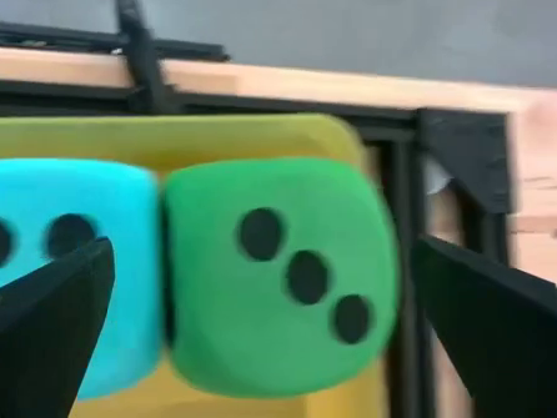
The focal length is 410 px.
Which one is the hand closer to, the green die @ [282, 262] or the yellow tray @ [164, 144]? The green die
